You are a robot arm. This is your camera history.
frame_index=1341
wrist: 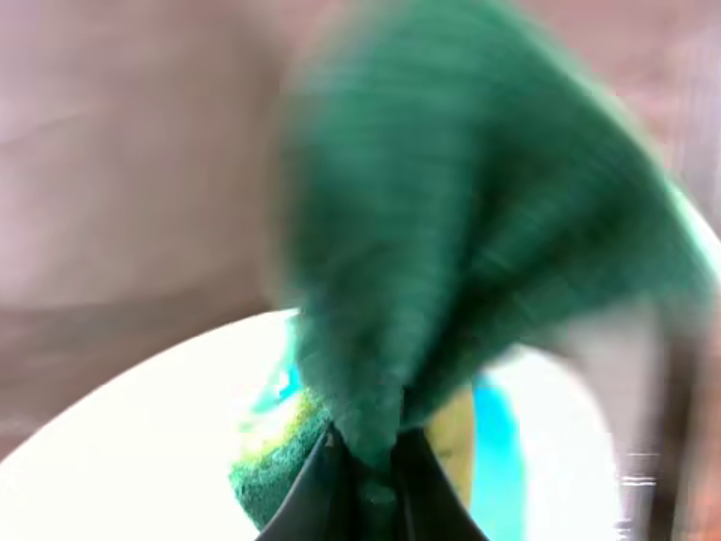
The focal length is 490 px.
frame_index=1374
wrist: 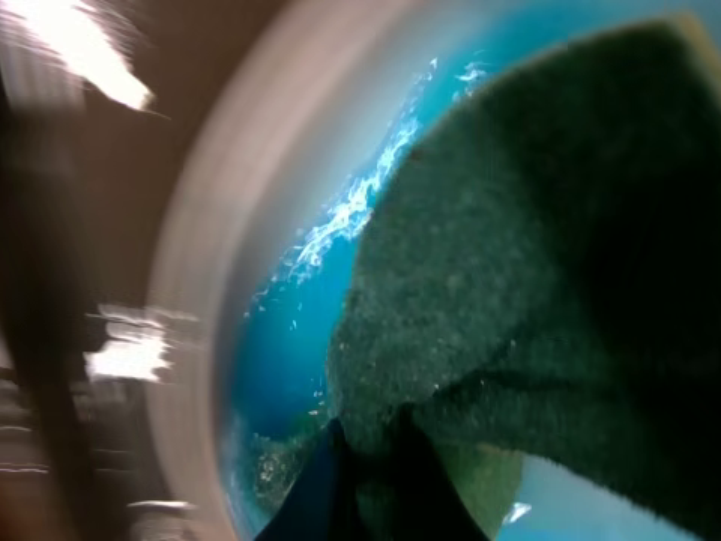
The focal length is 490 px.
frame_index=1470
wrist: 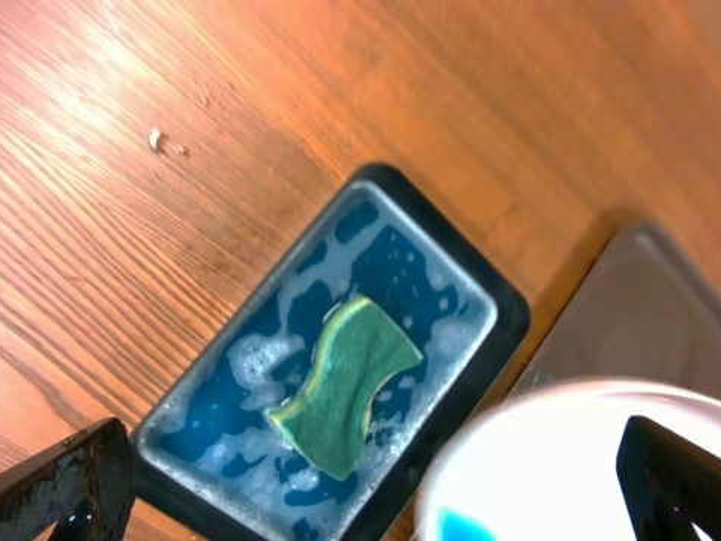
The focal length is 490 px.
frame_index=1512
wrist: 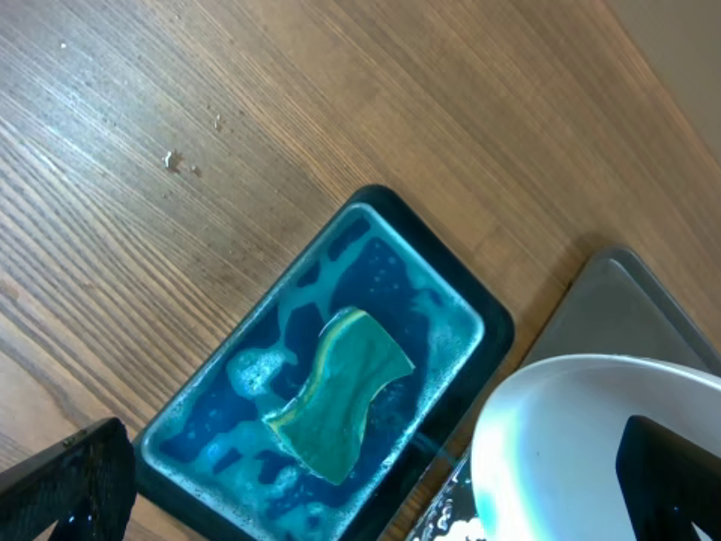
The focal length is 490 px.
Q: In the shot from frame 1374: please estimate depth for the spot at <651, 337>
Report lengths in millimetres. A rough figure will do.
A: 103
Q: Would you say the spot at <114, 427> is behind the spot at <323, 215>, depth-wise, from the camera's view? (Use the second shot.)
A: Yep.
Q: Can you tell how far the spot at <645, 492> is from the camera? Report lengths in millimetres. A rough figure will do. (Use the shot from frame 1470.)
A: 84
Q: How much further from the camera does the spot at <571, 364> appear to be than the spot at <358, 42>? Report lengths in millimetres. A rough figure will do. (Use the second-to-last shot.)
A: 65
